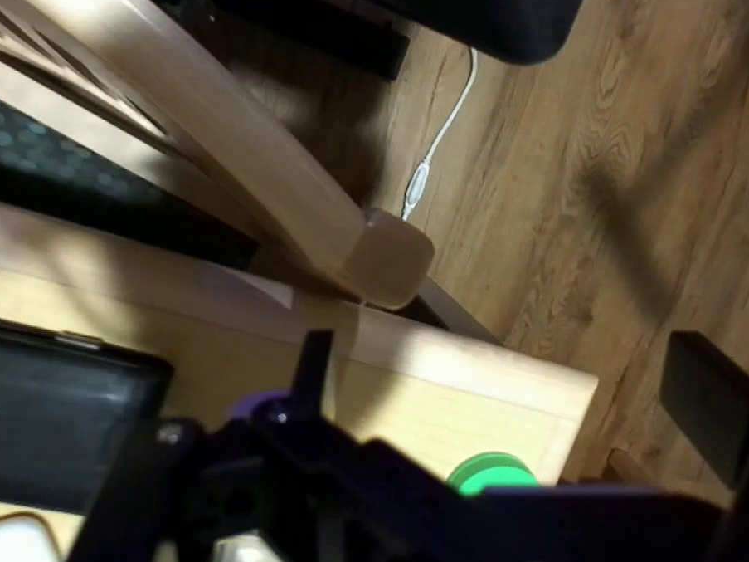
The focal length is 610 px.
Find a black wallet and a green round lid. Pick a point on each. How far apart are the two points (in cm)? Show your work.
Black wallet: at (31, 396), depth ≈ 28.9 cm
Green round lid: at (491, 469), depth ≈ 35.7 cm
Offset across the image ≈ 23.7 cm
Depth offset = 35.7 − 28.9 = 6.8 cm
Distance = √(offset across the image² + depth offset²) = √(23.7² + 6.8²) = 24.7 cm
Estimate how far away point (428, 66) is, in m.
1.072
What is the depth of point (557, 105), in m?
1.134
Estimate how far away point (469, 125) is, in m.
1.112
